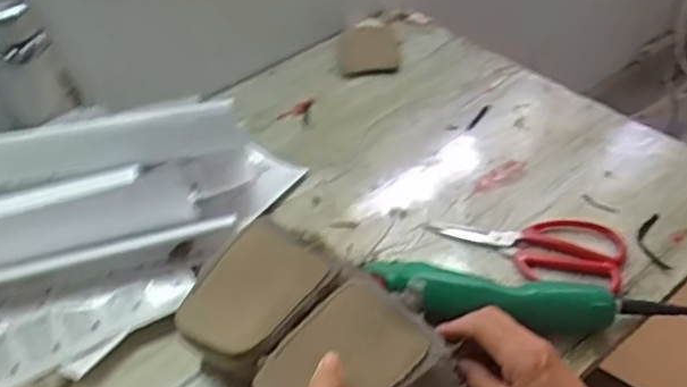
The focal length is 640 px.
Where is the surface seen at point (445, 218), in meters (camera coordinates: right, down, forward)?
(0.110, 0.027, 0.694)

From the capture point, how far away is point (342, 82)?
93.4 centimetres

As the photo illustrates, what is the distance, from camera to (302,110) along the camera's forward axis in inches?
34.28

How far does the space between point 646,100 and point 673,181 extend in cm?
107.1

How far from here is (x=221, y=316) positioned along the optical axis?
50.5 centimetres

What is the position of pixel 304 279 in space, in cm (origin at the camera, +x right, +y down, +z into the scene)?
(-3.2, 7.3, 54.1)

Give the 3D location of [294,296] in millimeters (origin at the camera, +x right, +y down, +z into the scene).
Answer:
(-41, 86, 533)

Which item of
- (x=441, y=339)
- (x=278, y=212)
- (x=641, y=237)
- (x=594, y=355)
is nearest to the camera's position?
(x=441, y=339)

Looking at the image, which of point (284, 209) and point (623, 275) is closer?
point (623, 275)

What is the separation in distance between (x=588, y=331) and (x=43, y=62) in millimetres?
627

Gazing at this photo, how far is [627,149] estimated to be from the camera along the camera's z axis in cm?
72.9

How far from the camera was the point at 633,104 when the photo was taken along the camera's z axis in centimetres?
170.0

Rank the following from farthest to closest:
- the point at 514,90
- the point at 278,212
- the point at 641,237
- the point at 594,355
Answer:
the point at 514,90, the point at 278,212, the point at 641,237, the point at 594,355

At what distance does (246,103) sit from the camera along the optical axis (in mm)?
989

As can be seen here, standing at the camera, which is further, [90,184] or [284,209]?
[284,209]

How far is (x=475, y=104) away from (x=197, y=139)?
0.362 m

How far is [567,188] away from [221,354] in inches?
16.06

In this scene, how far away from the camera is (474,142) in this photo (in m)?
0.771

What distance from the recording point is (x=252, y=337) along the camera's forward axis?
1.664 feet

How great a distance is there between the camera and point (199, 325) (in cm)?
50.1

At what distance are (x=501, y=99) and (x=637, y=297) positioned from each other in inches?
13.54

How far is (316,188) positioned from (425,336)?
1.040ft

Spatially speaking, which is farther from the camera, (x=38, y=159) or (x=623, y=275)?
(x=38, y=159)
